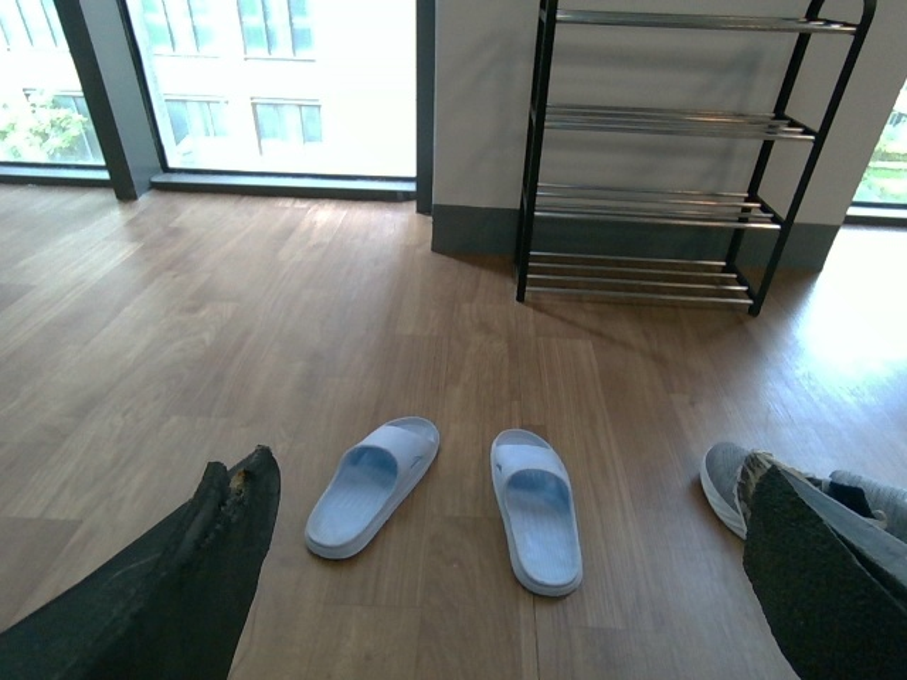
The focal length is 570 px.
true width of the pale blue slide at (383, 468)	9.5 centimetres
